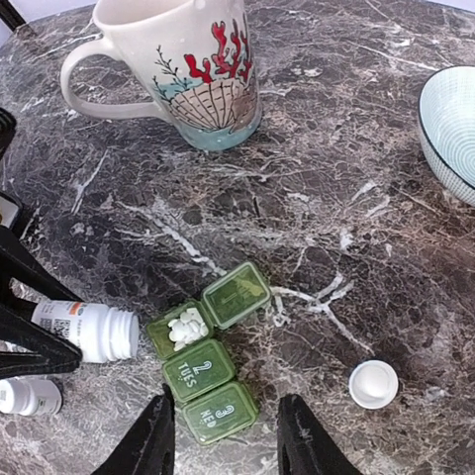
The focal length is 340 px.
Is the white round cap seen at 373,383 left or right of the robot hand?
right

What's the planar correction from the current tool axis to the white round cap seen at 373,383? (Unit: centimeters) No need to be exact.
9 cm right, 7 cm down

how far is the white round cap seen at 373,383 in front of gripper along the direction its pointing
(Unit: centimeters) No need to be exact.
~6 cm

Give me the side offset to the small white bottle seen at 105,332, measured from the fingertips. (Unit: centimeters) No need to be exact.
6 cm left

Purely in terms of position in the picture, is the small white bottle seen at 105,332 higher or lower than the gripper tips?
higher

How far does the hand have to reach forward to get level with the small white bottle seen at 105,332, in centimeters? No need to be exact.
~6 cm

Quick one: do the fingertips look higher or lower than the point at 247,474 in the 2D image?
higher

